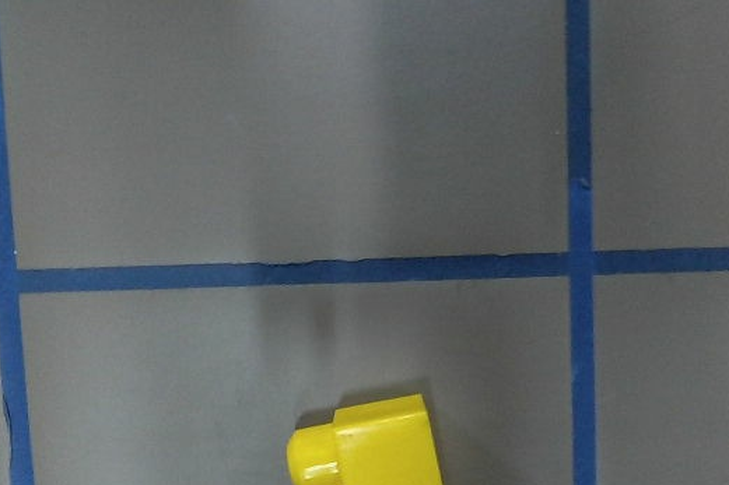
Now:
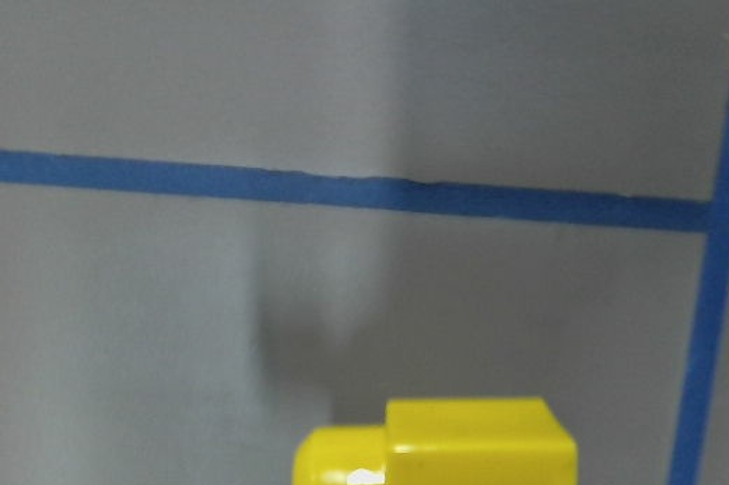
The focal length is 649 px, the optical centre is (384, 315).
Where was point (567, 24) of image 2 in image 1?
[443, 135]
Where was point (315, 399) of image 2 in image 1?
[288, 431]
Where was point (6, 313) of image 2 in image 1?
[46, 390]
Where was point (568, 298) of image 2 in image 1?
[471, 334]
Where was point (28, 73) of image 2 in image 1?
[50, 210]
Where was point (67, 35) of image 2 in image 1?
[77, 180]
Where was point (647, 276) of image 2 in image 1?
[527, 311]
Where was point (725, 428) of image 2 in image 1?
[604, 420]
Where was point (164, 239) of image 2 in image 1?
[161, 322]
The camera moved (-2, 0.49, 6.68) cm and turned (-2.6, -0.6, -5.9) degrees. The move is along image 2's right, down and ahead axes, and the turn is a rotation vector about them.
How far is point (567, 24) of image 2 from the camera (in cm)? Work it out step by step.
Same point in image 1: (443, 135)
Lens distortion: small
Corrected for the turn = (443, 135) rotated by (2.6, 0.6, 5.9) degrees = (471, 110)
Disparity in x = 471 − 567 = -96 px
Pixels from centre = 471 − 384 = 87 px
Depth = (focal length × move right − pixels from centre × move ahead) / disparity = (649 × (-2) − 87 × 6.68) / (-96) = (-1298 − 581.16) / (-96) = -1879.16 / (-96) = 19.6 cm
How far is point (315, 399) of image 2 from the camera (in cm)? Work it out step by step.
Same point in image 1: (288, 431)
Lens distortion: small
Corrected for the turn = (288, 431) rotated by (2.6, 0.6, 5.9) degrees = (286, 391)
Disparity in x = 286 − 315 = -29 px
Pixels from centre = 286 − 384 = -98 px
Depth = (focal length × move right − pixels from centre × move ahead) / disparity = (649 × (-2) − (-98) × 6.68) / (-29) = (-1298 − (-654.64)) / (-29) = -643.36 / (-29) = 22.2 cm
